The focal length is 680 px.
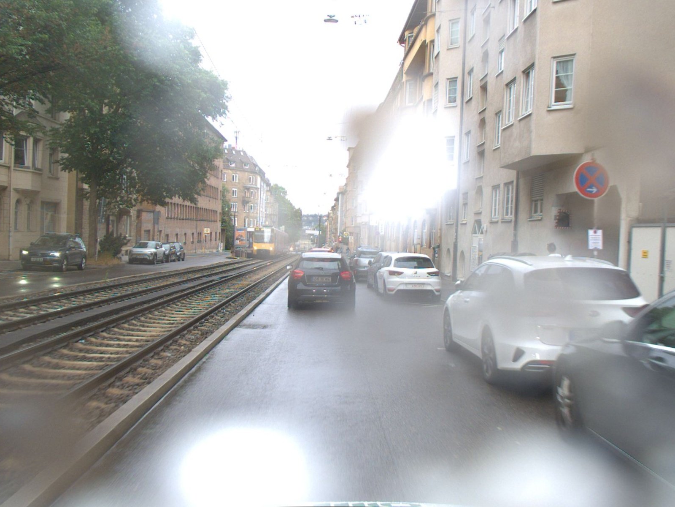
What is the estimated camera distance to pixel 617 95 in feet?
57.1

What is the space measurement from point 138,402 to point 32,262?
26.8m

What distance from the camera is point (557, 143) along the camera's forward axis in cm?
1798

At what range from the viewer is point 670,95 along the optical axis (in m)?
17.4

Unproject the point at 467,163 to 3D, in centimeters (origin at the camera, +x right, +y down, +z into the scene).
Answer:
(602, -398, 3160)

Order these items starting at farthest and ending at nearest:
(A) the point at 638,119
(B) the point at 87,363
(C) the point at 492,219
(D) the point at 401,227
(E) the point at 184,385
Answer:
(D) the point at 401,227 → (C) the point at 492,219 → (A) the point at 638,119 → (B) the point at 87,363 → (E) the point at 184,385

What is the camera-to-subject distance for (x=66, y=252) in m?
31.1

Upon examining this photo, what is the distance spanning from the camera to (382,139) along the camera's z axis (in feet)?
251

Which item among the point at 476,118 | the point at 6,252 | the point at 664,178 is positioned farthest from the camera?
the point at 6,252

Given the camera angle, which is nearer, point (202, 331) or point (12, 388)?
point (12, 388)

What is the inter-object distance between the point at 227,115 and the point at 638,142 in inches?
1084

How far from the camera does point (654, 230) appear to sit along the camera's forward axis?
14.1m

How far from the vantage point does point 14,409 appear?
682 centimetres

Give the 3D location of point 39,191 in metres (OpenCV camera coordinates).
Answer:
(-16.73, -3.31, 38.15)

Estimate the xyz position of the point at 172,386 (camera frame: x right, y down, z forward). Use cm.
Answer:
(-177, 137, 733)

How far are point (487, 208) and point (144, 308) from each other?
16215 millimetres

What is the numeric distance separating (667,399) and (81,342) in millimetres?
9480

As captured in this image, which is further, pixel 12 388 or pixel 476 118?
pixel 476 118

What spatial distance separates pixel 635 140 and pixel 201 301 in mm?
12073

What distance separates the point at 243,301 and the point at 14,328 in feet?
25.9

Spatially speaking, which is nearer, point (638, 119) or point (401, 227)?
point (638, 119)

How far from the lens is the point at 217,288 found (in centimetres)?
2494

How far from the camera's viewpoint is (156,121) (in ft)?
123
